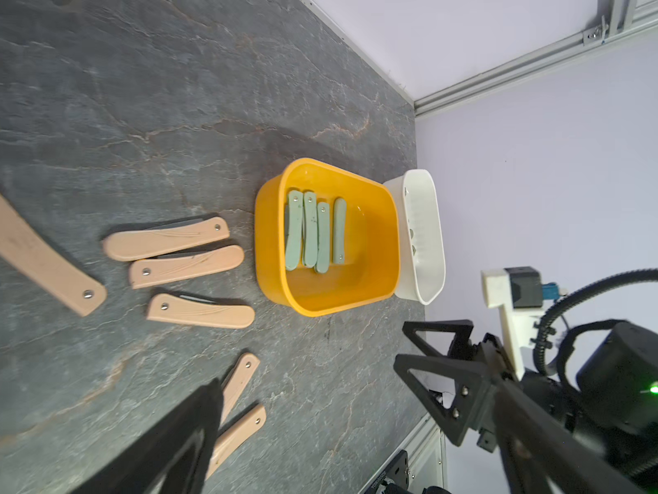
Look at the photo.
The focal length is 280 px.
### The point at column 646, row 358 — depth, in centimeters? A rough figure will do.
Its depth is about 17 centimetres.

### Give an estimate of the distance between the point at column 518, row 308 and the point at column 318, row 130. In centimeters, please. A rough figure will do.
Roughly 34 centimetres.

### Compute the depth of the point at column 656, row 322 in camera coordinates. In centimeters, please. A rough figure will do.
Depth: 46 centimetres.

### Say the depth of the point at column 73, row 185. In centimeters, please. A rough figure will do.
The point at column 73, row 185 sits about 22 centimetres away.

### Next, the distance between the point at column 656, row 322 and the point at column 646, row 358. In centimeters, please. A rough figure will do.
roughly 49 centimetres

### distance from the point at column 446, row 186 to the point at column 558, row 188, in centimeters? A rough figure will do.
Looks like 24 centimetres.

### Is the point at column 518, row 308 or the point at column 446, row 186 the nearer one?
It looks like the point at column 518, row 308 is nearer.

### Need to know the nearer one: the point at column 318, row 130 or the point at column 558, row 188.
The point at column 318, row 130 is closer to the camera.

